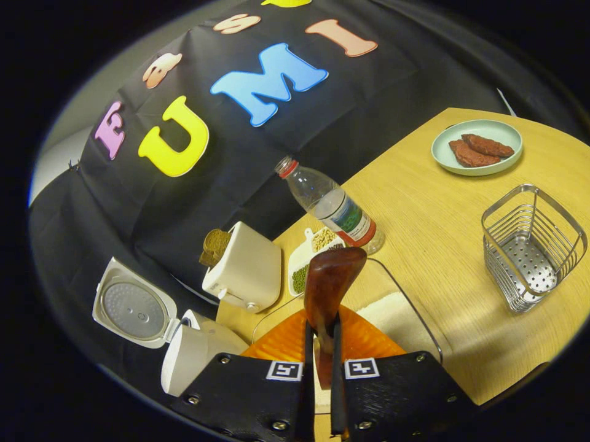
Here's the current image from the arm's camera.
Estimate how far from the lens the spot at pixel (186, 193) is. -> 0.754 meters, roughly.
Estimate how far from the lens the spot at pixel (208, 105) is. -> 0.589 meters, roughly.
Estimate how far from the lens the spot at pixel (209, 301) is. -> 1.006 meters, roughly.
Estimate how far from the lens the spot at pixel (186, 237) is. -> 0.844 meters, roughly.
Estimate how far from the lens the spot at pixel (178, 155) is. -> 0.671 meters, roughly.
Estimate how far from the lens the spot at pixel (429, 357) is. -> 0.052 meters, roughly.
